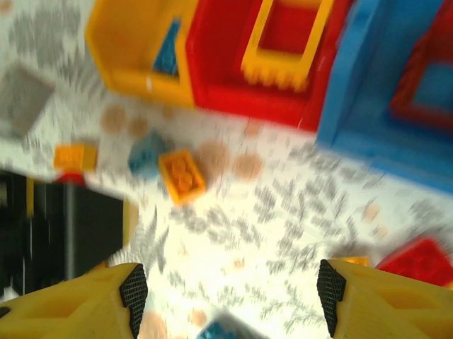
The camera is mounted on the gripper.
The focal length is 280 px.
Does a 90 millimeters forward stroke of the gripper leave the fingertips short of the blue lego at pixel 146,150? Yes or no?
=> yes
Keeping the gripper still, would the small orange brick at pixel 185,181 need to go left to be in line with it? Yes or no?
=> no
Relative to the blue lego at pixel 146,150, how far left/right, up/down and forward/back is the small orange brick at pixel 185,181, using the camera's directions? Answer in millimeters. Positive means left and down and forward.
=> (-39, 32, -4)
